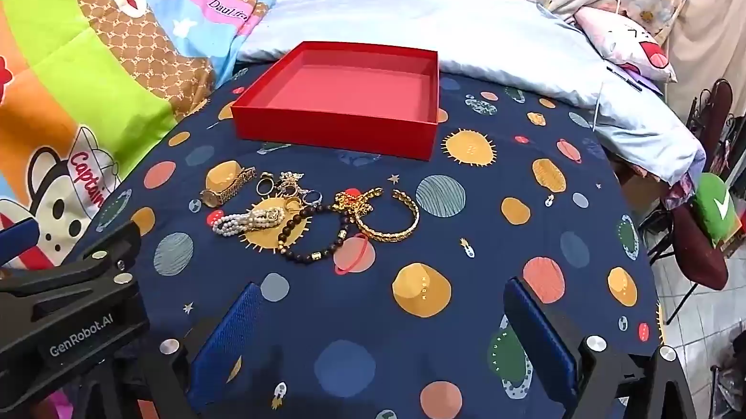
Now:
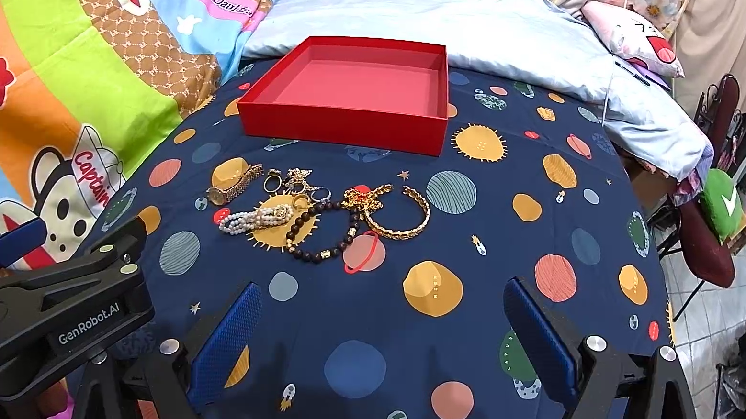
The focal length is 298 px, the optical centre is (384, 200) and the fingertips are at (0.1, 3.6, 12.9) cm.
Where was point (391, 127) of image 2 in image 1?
[382, 132]
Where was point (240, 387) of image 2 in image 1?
[237, 387]
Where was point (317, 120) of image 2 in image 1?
[309, 125]
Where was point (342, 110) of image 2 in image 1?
[333, 114]
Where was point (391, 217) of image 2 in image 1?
[381, 220]
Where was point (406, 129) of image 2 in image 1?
[397, 134]
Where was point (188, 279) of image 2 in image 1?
[182, 280]
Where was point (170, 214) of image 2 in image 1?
[164, 216]
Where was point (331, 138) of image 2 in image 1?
[322, 143]
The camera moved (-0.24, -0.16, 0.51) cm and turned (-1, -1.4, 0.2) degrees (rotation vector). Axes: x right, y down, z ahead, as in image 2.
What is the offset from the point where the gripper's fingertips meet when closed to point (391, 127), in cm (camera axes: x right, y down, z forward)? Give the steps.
Same point in image 1: (382, 132)
Lens distortion: small
Corrected for the turn = (382, 132) rotated by (1, 1.4, -0.2) degrees = (389, 126)
Shift in x = 389 - 391 = -2 px, too small to triangulate
Estimated depth: about 30.0 cm
Right of the camera: about 0.8 cm
Down from the camera: about -7.5 cm
From the fingertips = (right, down, depth) - fingertips = (0.8, -7.5, 30.0) - (0.1, 3.6, 12.9) = (0.7, -11.1, 17.1) cm
Would the fingertips close on that exact spot? no
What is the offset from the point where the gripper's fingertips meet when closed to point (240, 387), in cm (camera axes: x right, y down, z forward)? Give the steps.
Same point in image 1: (237, 387)
Lens distortion: too large to triangulate
Estimated depth: about 16.1 cm
Right of the camera: about -10.2 cm
Down from the camera: about 13.2 cm
From the fingertips = (right, down, depth) - fingertips = (-10.2, 13.2, 16.1) - (0.1, 3.6, 12.9) = (-10.3, 9.6, 3.2) cm
Would the fingertips close on that exact spot? no
